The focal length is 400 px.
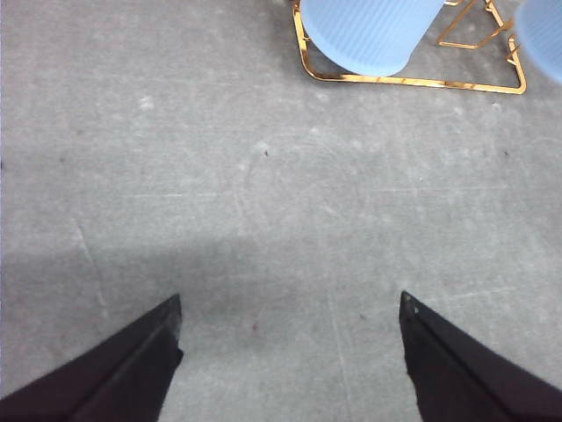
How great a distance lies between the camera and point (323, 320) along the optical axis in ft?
0.800

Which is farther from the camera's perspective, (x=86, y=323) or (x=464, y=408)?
(x=86, y=323)

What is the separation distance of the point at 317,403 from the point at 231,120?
0.184 meters

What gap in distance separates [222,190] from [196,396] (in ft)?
0.386

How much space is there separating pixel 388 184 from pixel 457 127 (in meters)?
0.097

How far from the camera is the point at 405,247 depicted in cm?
28.2

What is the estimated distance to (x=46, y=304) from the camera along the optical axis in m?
0.199

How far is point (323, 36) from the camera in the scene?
254 mm

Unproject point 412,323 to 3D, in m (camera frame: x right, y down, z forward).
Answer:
(0.033, 0.031, 0.110)

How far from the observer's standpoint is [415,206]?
298 mm

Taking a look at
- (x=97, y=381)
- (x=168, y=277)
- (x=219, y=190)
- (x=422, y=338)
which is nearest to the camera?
(x=97, y=381)

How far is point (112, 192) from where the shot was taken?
0.750 feet

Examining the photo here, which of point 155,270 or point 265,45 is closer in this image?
point 155,270

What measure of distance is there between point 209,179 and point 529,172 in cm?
27.9

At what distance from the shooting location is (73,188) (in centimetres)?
22.2

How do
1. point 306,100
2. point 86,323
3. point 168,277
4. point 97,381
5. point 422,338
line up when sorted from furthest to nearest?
point 306,100, point 168,277, point 86,323, point 422,338, point 97,381

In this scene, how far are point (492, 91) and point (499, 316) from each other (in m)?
0.208

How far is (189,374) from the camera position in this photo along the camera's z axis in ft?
0.687

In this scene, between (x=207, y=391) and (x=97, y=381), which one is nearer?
(x=97, y=381)

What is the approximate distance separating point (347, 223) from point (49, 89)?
0.662ft

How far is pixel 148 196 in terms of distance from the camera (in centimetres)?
23.5

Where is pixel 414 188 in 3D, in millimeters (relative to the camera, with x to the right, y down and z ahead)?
(92, -17, 303)

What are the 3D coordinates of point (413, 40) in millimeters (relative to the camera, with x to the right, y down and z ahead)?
(77, -109, 257)
